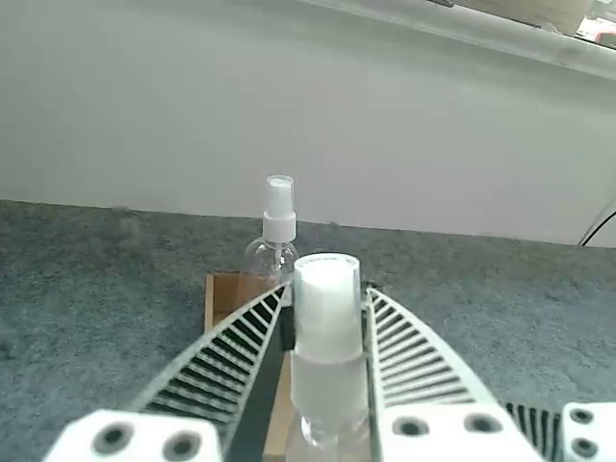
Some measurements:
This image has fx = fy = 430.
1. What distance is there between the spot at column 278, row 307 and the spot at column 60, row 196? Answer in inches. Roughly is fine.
21 in
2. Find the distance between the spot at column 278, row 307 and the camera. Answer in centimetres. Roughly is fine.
12 cm
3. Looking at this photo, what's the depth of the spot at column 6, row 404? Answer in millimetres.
311 mm
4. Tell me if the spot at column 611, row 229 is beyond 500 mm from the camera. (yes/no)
yes
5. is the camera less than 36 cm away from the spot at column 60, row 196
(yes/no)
no
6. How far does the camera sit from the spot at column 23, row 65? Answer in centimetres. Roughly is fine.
47 cm
